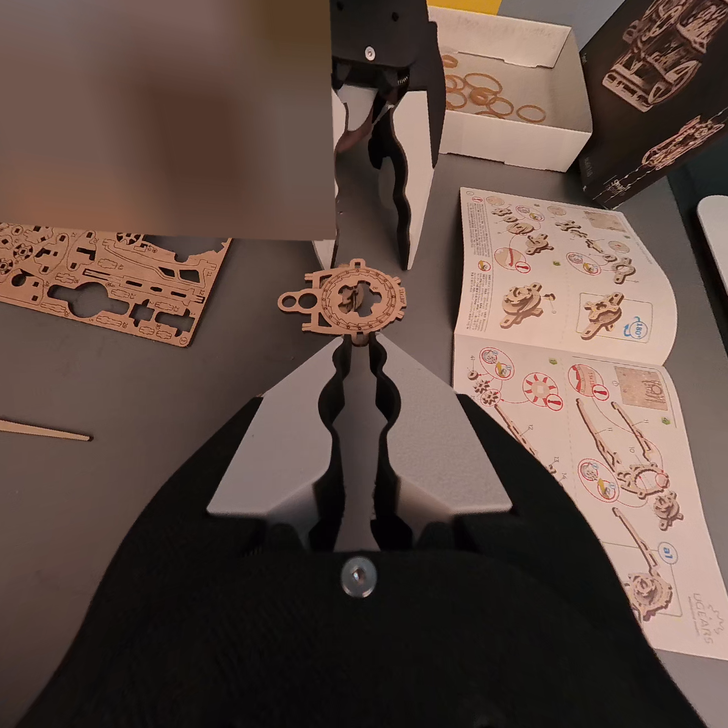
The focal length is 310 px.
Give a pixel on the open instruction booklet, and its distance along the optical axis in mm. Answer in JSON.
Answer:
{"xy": [567, 354], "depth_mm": 204}

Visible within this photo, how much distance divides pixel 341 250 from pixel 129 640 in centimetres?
22.5

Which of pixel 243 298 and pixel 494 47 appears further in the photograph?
pixel 494 47

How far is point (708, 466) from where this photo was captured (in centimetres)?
18.0

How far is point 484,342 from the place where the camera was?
0.20 m

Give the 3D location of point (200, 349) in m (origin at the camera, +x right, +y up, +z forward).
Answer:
(-0.103, 0.009, 0.193)

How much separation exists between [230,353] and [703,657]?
0.948 feet

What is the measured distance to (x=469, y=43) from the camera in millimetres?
340

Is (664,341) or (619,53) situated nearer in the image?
(664,341)

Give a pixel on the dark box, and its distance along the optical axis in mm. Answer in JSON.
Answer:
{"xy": [650, 118], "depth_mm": 216}

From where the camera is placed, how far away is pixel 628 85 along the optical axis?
0.24m

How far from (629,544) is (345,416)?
6.52 inches

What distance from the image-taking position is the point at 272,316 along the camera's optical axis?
205 mm

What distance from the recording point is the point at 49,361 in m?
0.18

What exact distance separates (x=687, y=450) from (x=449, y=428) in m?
0.20

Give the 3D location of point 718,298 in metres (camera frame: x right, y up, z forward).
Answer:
(0.269, 0.050, 0.232)

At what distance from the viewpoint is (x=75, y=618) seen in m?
0.14

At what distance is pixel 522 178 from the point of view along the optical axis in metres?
0.27

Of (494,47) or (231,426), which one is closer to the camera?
(231,426)

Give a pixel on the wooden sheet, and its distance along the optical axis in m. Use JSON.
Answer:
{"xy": [98, 287], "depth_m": 0.206}
